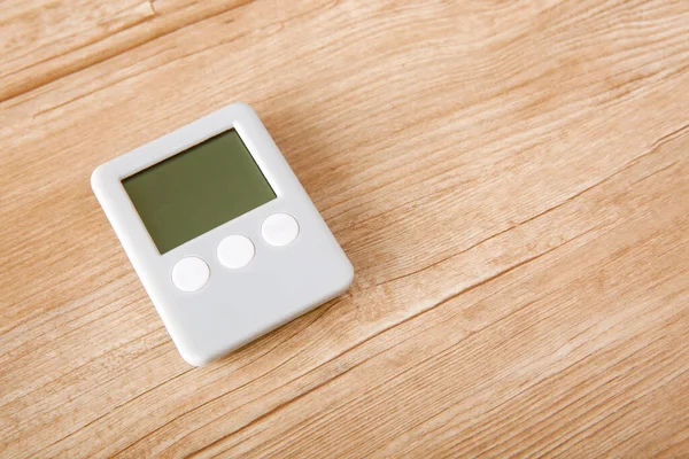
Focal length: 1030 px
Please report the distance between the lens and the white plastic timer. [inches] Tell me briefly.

It's roughly 12.3 inches from the lens.

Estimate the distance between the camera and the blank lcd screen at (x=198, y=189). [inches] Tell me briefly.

It's roughly 12.5 inches from the lens.

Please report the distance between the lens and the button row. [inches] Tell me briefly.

Roughly 12.2 inches from the viewpoint.

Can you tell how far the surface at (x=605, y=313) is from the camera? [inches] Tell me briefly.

It's about 12.6 inches away.

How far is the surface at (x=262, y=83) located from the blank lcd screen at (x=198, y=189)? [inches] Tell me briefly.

That's roughly 2.0 inches.

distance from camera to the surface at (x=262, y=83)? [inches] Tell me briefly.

Depth: 13.6 inches.

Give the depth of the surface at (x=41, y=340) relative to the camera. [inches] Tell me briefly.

It's roughly 12.4 inches from the lens.

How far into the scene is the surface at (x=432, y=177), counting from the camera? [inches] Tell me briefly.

Roughly 13.1 inches from the viewpoint.

